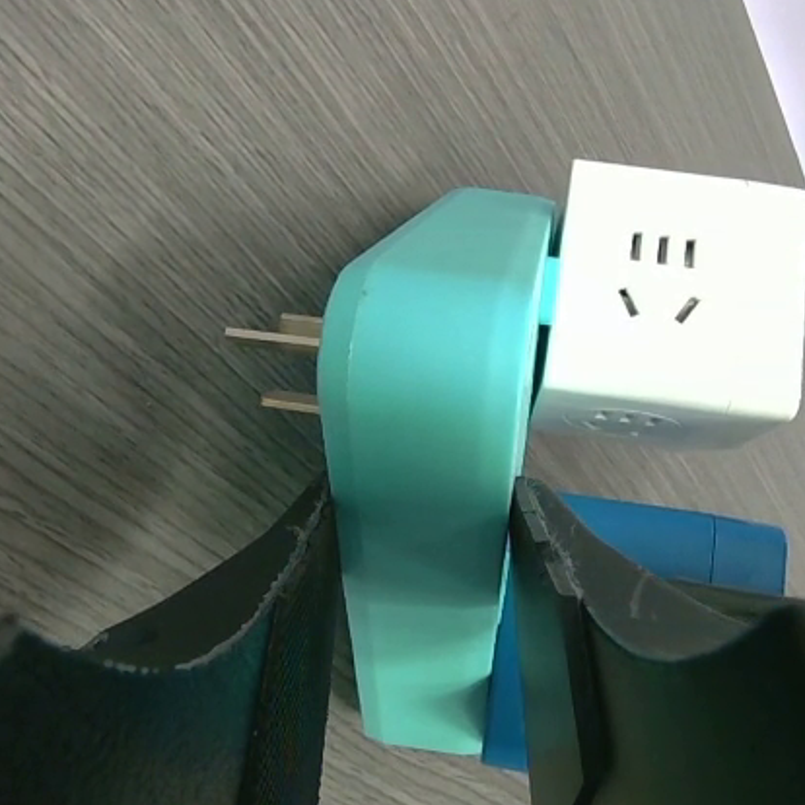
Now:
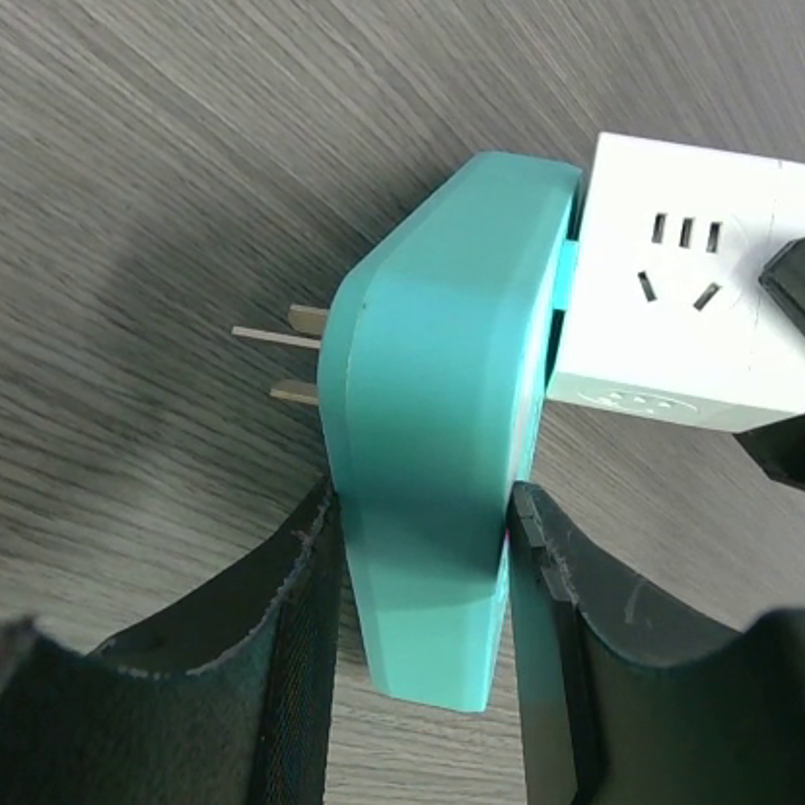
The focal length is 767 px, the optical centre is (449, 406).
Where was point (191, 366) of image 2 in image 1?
moved
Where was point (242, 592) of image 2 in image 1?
on the gripper
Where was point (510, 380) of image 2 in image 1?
moved
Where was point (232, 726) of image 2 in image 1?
on the gripper
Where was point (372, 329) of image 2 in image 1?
moved
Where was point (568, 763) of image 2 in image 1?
on the gripper
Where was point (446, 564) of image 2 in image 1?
moved
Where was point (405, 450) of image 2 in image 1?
moved
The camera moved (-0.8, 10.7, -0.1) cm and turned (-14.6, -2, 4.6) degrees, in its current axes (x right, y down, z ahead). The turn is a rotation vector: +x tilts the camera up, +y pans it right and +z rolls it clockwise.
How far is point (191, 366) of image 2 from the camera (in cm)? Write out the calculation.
Same point in image 1: it moved, so can't triangulate
Estimated depth: about 16.9 cm
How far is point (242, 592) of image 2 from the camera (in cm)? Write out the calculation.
Same point in image 1: it moves with the camera, so can't triangulate
Estimated depth: about 9.2 cm
